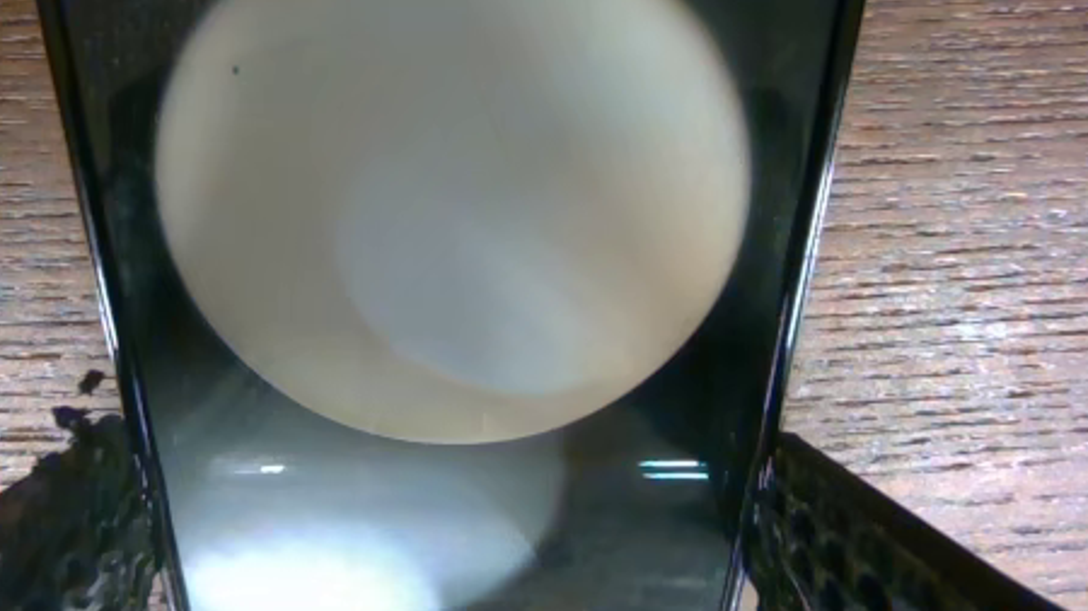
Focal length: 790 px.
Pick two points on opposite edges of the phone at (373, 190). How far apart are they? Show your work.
Real span ≈ 7.1 cm
Endpoints: (80, 190), (825, 190)
Span in the image = 825 − 80 = 745 px
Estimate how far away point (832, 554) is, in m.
0.078
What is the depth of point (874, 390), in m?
0.092
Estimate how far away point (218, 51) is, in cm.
6.6
